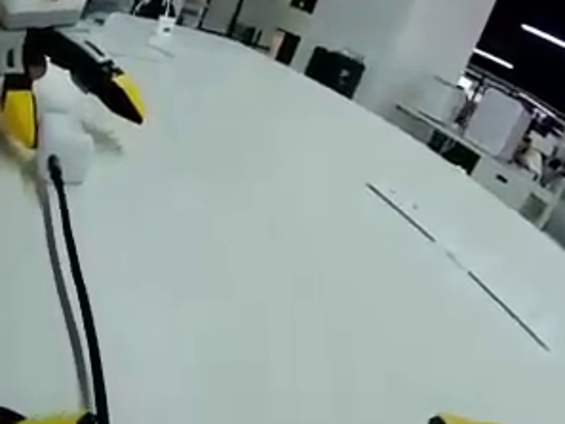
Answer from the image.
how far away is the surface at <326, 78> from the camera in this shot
It's about 116.3 inches away.
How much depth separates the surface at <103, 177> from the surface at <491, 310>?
2.4 inches behind.
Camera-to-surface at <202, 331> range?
7.2 inches, roughly.
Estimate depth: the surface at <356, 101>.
It's 117.8 inches away.
